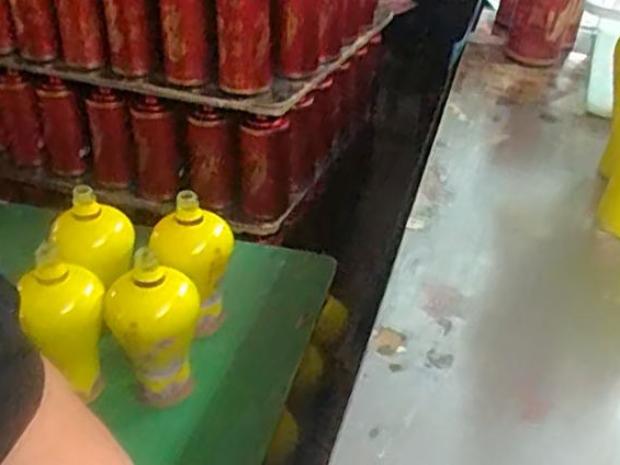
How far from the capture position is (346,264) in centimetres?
149.7

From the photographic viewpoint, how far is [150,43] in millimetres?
1158

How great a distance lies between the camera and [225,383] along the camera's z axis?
1.108 metres

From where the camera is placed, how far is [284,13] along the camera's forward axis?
108.6 cm

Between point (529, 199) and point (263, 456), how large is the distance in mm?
536

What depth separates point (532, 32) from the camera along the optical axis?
1116mm

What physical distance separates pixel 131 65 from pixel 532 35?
2.131 feet

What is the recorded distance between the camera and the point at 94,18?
1168 mm

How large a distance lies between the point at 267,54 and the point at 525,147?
0.444m

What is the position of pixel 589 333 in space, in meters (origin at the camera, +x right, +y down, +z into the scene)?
(0.235, 0.085, 0.605)

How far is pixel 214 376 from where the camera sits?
1119mm

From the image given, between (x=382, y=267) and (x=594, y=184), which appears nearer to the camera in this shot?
(x=594, y=184)

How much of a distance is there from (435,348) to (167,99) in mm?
791

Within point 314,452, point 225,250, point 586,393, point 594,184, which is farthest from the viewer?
point 314,452

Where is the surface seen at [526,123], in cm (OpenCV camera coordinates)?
(28.2, -14.2, 93.9)

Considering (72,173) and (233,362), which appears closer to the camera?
(233,362)

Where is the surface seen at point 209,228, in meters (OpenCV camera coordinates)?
(-0.134, -0.005, 0.950)

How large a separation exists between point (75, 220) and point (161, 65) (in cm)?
35.0

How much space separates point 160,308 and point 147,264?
0.173 feet

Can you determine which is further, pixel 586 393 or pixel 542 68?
pixel 542 68

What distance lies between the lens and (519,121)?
948mm

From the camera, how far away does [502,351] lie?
57.4 cm

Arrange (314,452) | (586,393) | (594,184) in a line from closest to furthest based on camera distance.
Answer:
(586,393)
(594,184)
(314,452)
